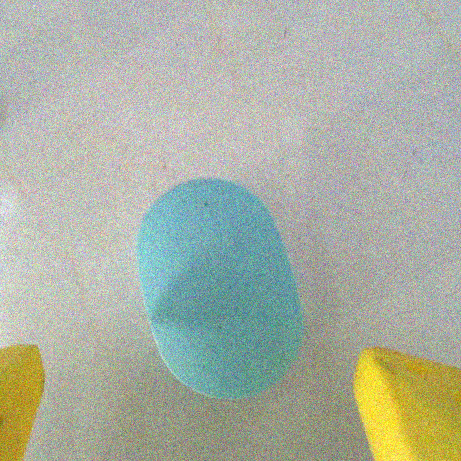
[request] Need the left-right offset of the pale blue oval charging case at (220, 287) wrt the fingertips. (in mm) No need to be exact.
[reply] 6 right
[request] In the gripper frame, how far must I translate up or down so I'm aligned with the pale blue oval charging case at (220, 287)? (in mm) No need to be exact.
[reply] 15 up
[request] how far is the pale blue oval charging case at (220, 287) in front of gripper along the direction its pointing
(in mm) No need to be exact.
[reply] 12
